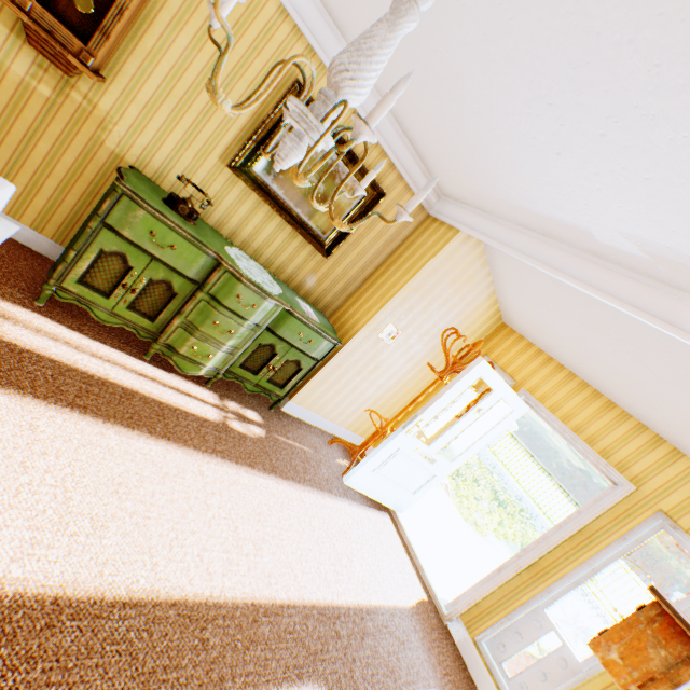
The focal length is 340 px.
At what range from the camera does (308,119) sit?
106cm

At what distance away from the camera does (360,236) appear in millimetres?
4148

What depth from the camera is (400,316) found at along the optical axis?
418 cm

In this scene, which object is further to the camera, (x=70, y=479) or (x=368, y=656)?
(x=368, y=656)

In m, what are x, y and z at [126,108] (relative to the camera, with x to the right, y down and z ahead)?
(-1.79, -1.94, 2.83)

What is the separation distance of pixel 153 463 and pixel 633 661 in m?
2.99

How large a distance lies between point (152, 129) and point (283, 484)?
3366mm

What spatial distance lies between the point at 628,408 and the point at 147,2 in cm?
537

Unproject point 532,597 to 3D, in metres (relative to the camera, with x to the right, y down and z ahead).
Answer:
(1.78, 2.41, 3.29)

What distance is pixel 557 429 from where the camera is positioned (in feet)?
12.4

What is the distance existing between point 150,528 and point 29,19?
325cm

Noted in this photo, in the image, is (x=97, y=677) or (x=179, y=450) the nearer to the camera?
(x=97, y=677)

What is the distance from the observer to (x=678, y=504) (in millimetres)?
2941

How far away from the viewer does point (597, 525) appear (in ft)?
10.5

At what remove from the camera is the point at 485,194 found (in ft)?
10.3

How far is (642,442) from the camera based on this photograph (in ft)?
10.8

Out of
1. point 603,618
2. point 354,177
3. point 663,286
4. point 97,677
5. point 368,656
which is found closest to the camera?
point 97,677

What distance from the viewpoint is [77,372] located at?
8.20 ft

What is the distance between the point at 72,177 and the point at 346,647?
4.33 m

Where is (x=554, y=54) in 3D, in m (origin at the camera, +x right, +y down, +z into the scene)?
(0.92, -1.28, 1.52)

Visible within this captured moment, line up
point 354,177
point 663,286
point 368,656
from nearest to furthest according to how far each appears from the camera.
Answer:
point 663,286
point 368,656
point 354,177

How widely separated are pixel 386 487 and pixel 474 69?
404 cm

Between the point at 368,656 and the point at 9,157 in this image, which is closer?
the point at 368,656
